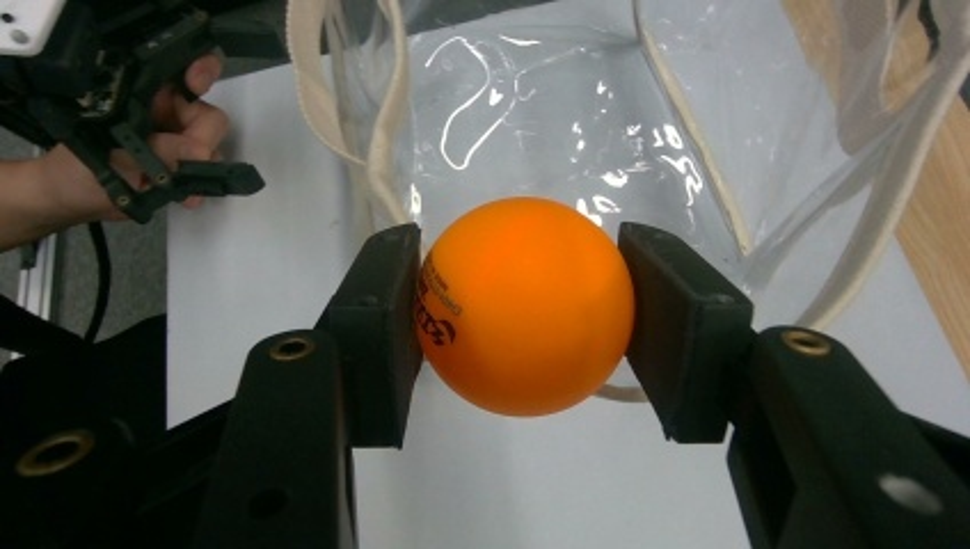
- the orange ball width across: 40 millimetres
- range to the orange ball: 86 millimetres
